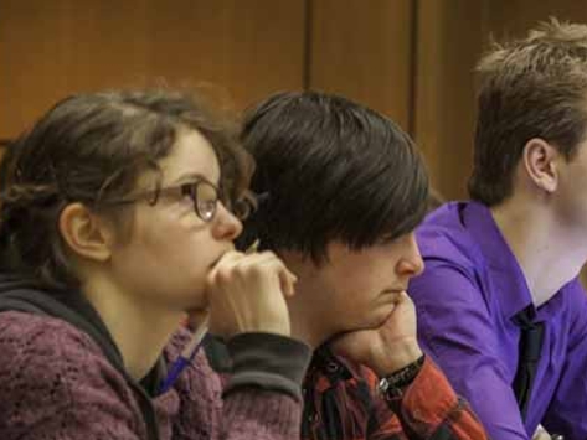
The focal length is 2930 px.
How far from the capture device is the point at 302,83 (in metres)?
12.3

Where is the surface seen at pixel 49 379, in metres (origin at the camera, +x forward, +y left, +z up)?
(2.82, 0.24, -0.15)

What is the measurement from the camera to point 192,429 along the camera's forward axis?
3.43 metres

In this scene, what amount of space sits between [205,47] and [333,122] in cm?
826

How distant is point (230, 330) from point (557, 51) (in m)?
2.08

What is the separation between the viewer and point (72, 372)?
2856 millimetres

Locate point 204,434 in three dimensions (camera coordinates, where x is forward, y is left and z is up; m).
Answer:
(3.44, 0.10, -0.25)

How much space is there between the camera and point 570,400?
5.09 m

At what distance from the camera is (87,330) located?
3014 mm

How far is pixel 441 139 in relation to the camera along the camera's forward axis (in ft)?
41.3

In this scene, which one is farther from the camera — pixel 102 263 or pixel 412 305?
pixel 412 305

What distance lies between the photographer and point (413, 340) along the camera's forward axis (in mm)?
4123

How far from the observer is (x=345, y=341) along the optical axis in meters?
4.02

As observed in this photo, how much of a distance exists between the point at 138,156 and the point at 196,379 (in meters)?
0.46

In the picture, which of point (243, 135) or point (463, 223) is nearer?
point (243, 135)

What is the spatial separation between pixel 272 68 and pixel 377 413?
8.33 m

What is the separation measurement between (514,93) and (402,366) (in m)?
1.22

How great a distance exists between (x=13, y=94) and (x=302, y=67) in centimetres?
126

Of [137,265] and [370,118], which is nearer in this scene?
[137,265]

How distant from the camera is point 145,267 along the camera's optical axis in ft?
10.2

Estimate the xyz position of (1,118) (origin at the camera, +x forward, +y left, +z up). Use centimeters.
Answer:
(1187, 118, 41)

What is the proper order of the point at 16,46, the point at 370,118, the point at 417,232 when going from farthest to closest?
1. the point at 16,46
2. the point at 417,232
3. the point at 370,118

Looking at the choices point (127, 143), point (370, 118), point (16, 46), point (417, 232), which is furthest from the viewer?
point (16, 46)
